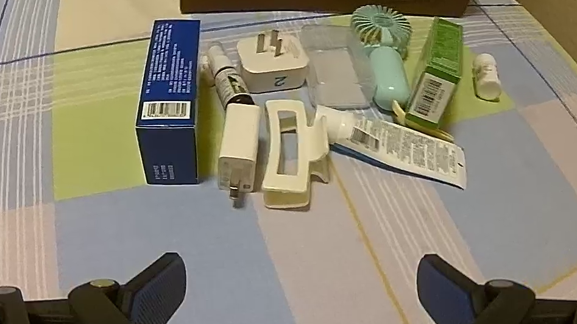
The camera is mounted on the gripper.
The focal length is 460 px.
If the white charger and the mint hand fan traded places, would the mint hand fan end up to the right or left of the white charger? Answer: left
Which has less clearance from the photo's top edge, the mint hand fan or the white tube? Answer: the mint hand fan
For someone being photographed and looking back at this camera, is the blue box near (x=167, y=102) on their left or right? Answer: right
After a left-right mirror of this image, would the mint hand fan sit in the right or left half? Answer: left
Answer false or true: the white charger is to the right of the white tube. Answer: false
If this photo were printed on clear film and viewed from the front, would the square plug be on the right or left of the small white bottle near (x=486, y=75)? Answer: left
